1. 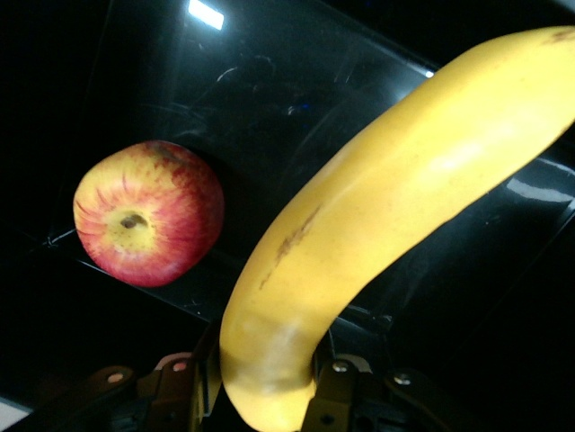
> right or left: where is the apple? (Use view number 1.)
left
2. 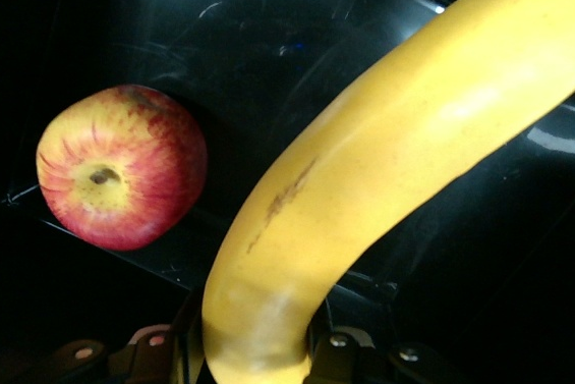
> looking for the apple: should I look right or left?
left
